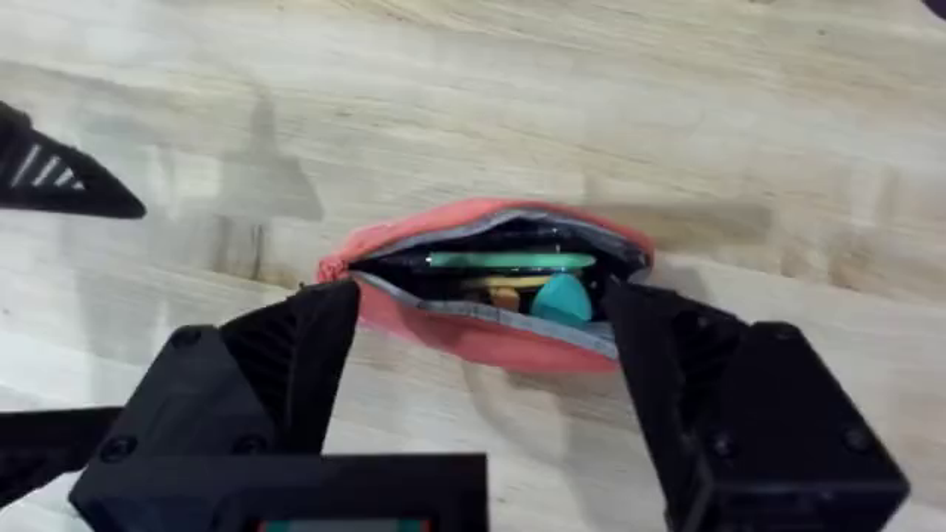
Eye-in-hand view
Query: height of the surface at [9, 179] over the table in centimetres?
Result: Its height is 22.5 centimeters.
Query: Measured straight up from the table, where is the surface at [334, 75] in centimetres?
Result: Its height is 0.0 centimeters.
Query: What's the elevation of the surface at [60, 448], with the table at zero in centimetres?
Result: Its height is 19.8 centimeters.
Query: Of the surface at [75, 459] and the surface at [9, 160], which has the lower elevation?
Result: It's the surface at [75, 459].
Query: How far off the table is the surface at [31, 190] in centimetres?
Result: Its height is 21.9 centimeters.
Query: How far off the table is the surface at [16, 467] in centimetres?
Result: It's 20.9 centimeters up.
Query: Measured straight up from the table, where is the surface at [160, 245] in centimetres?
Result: Its height is 0.0 centimeters.
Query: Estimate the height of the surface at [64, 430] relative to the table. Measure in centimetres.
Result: It's 19.3 centimeters up.
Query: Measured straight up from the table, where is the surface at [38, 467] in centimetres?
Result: Its height is 20.3 centimeters.
